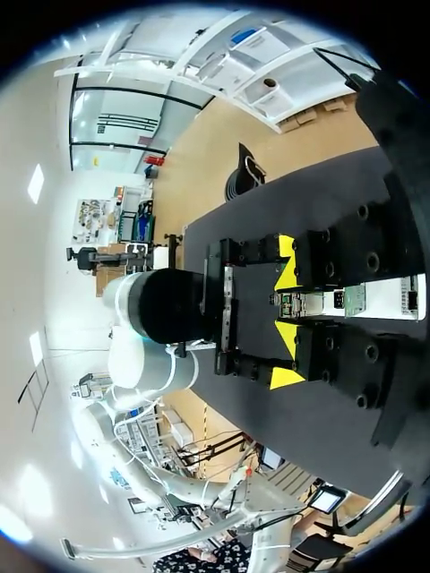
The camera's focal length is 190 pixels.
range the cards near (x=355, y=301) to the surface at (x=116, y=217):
4.56 metres
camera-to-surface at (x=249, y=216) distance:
0.44 metres
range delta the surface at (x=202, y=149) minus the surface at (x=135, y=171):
-1.76 metres
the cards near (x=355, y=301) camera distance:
0.16 metres
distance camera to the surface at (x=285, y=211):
0.35 metres
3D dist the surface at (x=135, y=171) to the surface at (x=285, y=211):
5.03 metres
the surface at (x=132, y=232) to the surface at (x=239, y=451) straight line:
4.39 metres
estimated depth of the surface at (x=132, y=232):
3.82 metres
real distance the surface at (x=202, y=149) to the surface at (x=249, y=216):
2.45 metres
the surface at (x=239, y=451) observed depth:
1.54 metres
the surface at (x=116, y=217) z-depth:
3.65 metres
